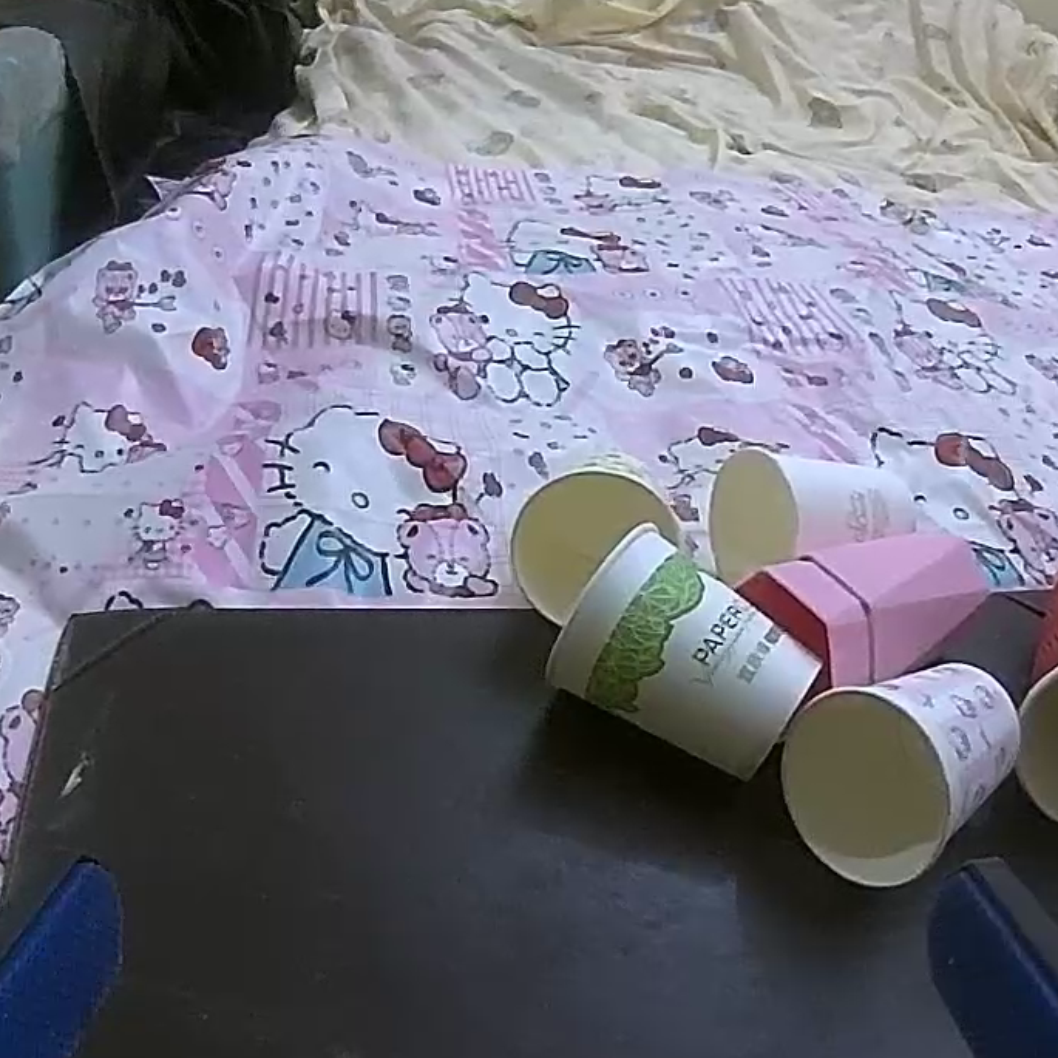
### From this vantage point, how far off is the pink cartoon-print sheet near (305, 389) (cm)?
approximately 52.0cm

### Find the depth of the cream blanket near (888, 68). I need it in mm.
approximately 1288mm

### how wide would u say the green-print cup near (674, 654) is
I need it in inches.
approximately 2.3in

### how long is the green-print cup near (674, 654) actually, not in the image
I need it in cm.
approximately 8.4cm

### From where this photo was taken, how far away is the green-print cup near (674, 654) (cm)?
approximately 32.1cm

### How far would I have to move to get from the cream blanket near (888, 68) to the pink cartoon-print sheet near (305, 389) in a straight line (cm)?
approximately 127.6cm

